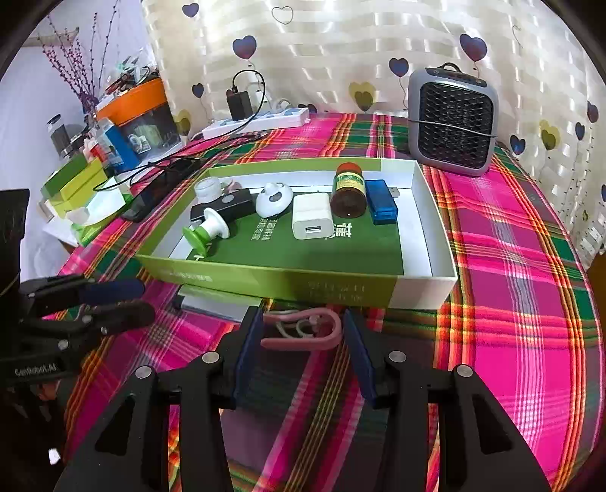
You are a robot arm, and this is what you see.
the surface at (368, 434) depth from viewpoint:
9.3 centimetres
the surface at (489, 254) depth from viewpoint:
15.2 centimetres
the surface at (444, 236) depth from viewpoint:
13.0 centimetres
